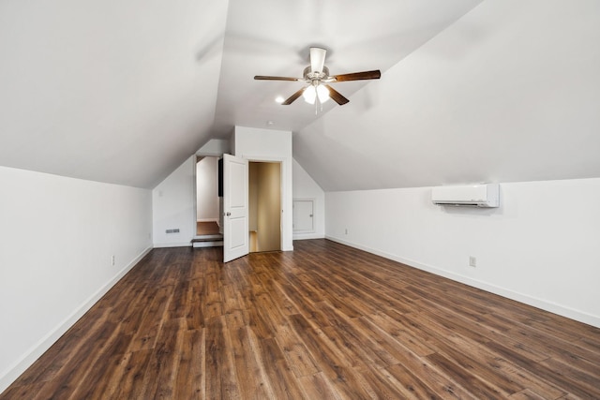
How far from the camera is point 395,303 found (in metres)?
2.82

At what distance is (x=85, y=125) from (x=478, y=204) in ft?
12.6

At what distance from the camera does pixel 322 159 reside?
5.80m

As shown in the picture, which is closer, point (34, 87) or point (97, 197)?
point (34, 87)

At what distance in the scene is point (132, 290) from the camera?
3.25 m

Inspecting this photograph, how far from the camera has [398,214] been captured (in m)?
4.62

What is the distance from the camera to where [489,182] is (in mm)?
3113

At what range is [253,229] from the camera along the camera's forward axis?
27.8 ft

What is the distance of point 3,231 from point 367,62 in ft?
10.6

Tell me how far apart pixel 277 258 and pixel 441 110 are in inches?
139

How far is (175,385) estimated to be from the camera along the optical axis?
1.62m

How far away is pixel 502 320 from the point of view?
7.92ft

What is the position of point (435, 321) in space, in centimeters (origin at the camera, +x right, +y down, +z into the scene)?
(123, 111, 241)

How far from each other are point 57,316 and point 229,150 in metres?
4.80

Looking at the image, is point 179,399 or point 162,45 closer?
point 179,399

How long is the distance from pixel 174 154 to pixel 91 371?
12.0ft

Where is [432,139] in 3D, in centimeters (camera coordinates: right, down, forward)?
(161, -74, 321)

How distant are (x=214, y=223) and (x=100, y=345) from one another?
8415 mm

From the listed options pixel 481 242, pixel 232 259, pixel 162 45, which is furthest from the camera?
pixel 232 259

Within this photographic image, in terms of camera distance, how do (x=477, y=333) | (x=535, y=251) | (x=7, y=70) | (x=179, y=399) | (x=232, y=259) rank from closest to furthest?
(x=7, y=70) < (x=179, y=399) < (x=477, y=333) < (x=535, y=251) < (x=232, y=259)

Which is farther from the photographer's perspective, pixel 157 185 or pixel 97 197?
pixel 157 185

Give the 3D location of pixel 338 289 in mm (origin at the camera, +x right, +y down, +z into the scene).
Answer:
(480, 1110, 3275)

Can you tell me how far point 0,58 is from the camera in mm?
1006
